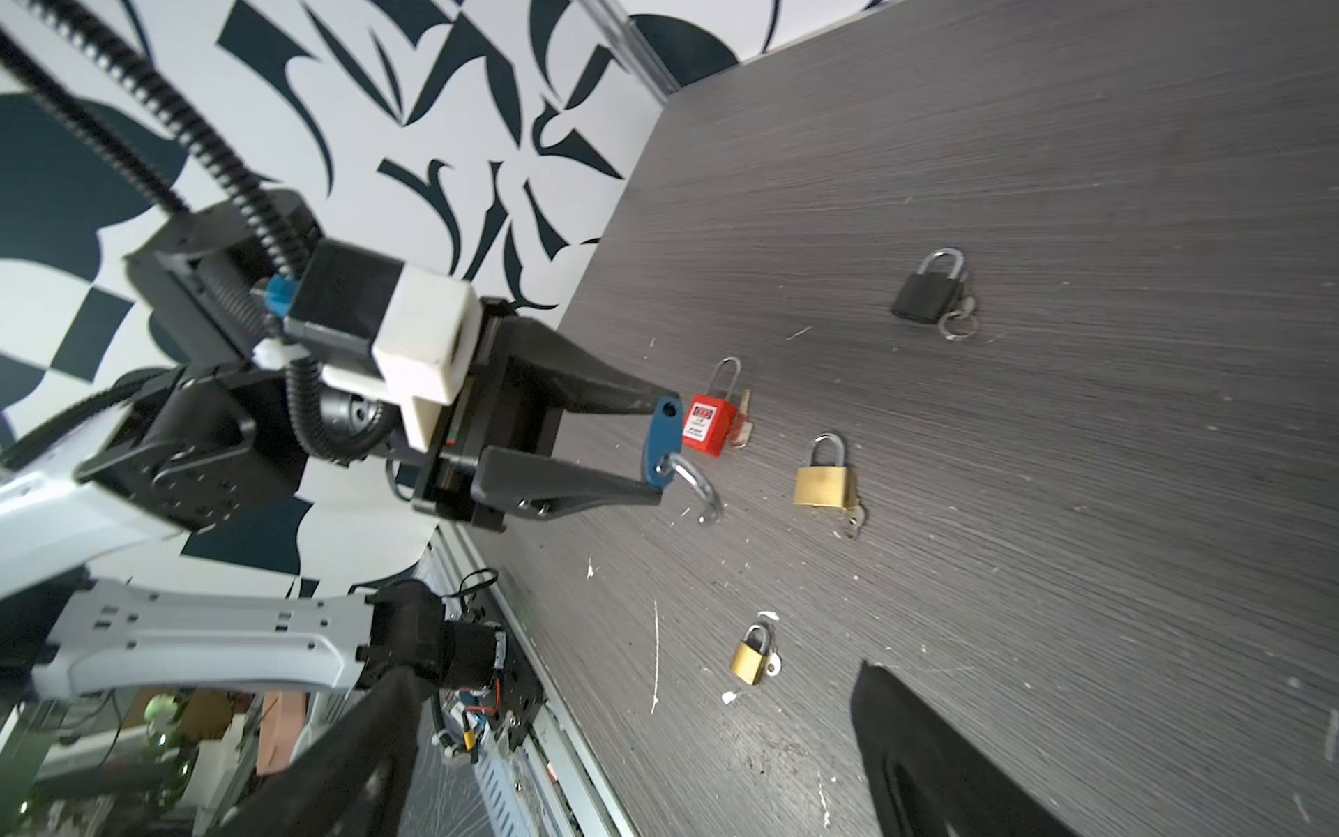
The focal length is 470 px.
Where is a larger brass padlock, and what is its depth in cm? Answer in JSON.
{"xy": [825, 483], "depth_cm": 32.6}
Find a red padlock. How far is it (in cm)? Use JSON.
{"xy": [708, 420], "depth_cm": 41.1}
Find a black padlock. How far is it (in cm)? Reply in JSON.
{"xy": [932, 291], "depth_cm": 32.1}
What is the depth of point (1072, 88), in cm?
31.5
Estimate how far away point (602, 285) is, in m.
0.68
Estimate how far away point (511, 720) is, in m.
0.45
